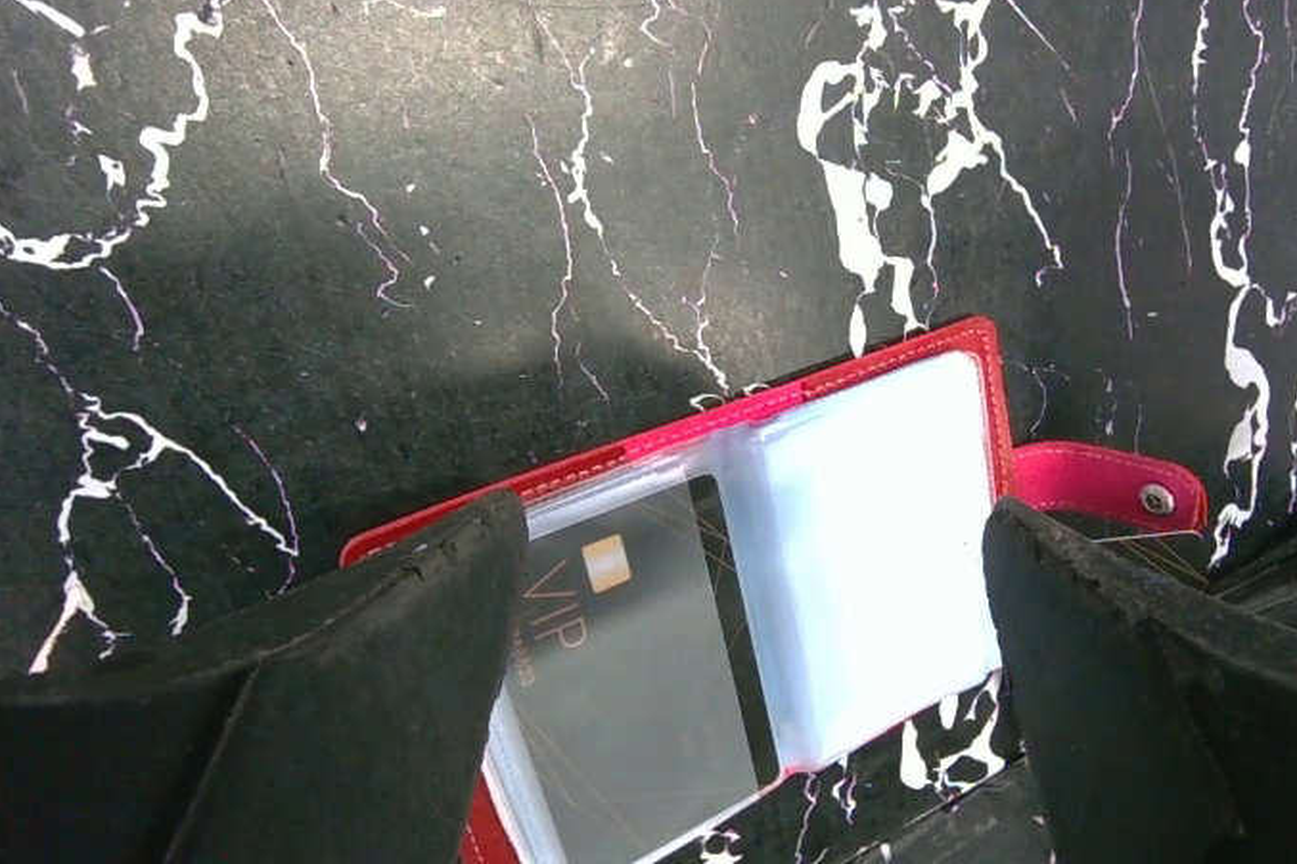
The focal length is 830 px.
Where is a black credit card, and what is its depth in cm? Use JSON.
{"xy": [629, 686], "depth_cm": 17.9}
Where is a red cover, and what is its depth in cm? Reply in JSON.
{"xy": [1064, 476], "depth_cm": 23.0}
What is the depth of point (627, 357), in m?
0.174
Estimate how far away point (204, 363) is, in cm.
13.9
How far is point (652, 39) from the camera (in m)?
0.161
